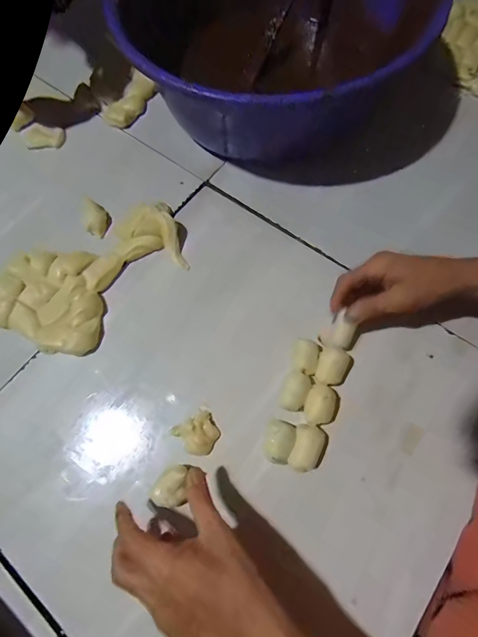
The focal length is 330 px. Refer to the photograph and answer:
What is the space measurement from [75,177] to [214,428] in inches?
17.98

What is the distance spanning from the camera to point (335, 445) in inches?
16.72

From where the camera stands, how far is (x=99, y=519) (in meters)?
0.426

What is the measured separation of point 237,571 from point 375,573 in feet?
0.634

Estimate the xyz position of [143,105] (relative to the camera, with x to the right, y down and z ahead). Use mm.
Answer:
(-160, -357, 553)

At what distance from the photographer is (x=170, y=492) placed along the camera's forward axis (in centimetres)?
33.5

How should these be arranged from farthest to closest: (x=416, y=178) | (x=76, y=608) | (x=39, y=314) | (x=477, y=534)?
(x=416, y=178), (x=39, y=314), (x=76, y=608), (x=477, y=534)

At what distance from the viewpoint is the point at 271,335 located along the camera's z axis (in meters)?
0.458

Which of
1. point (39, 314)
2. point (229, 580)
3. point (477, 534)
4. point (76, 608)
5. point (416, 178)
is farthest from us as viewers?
point (416, 178)

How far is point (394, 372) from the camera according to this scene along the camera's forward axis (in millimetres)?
411

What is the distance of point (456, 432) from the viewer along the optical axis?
0.382 m

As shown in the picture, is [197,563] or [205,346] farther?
[205,346]

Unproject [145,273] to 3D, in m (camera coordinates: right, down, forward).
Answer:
(-0.132, -0.063, 0.464)

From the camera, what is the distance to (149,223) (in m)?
0.450

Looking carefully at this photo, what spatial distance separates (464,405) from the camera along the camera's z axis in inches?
14.98

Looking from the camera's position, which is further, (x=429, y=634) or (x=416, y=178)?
(x=416, y=178)

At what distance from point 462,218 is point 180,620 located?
613 millimetres

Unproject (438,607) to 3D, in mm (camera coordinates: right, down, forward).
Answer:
(186, 270, 310)

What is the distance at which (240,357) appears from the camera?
0.471 m

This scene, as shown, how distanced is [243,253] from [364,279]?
6.64 inches

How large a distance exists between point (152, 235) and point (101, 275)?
0.088 metres

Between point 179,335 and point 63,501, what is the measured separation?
0.254 metres

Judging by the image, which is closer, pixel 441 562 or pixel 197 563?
pixel 197 563
